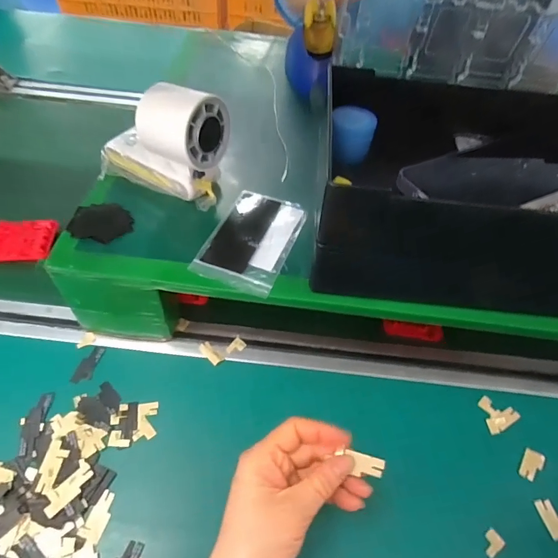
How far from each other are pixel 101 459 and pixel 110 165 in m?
0.269

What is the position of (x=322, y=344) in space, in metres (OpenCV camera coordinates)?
(0.046, 0.068, 0.423)

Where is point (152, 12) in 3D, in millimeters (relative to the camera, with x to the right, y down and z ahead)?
(-492, -1038, 1586)

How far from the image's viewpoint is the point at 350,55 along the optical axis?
34.0 centimetres

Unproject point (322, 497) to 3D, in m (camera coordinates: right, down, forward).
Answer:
(0.028, 0.140, 0.262)

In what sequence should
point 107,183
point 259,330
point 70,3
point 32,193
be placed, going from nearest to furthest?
point 107,183 < point 259,330 < point 32,193 < point 70,3

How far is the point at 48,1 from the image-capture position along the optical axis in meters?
1.998

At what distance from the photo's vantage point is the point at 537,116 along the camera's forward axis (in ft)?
1.237

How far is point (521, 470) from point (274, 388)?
0.230 meters

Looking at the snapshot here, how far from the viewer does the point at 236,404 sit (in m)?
0.383

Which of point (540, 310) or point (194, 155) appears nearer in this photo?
point (194, 155)

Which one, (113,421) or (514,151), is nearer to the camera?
(113,421)

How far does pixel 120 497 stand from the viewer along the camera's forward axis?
328 millimetres

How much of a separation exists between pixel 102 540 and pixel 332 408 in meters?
0.221

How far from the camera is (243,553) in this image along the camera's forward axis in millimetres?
242

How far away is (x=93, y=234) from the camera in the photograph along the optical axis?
0.352 meters

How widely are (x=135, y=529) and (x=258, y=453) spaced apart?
0.427ft

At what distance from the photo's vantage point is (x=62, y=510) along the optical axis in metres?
0.314

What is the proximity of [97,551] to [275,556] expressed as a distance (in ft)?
0.496

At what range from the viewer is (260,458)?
0.271 metres

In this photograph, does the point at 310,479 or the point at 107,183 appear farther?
the point at 107,183

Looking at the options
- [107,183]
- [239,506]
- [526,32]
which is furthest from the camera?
[107,183]

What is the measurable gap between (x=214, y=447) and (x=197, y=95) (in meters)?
0.296
